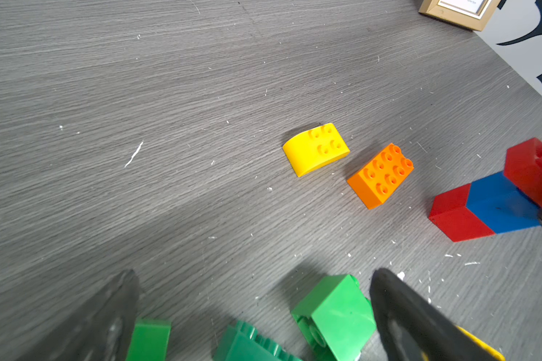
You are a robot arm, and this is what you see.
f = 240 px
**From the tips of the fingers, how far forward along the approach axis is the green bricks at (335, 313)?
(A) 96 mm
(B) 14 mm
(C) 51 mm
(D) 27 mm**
(D) 27 mm

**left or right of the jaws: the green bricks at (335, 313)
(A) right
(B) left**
(A) right

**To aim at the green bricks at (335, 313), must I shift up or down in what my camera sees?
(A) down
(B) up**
(A) down

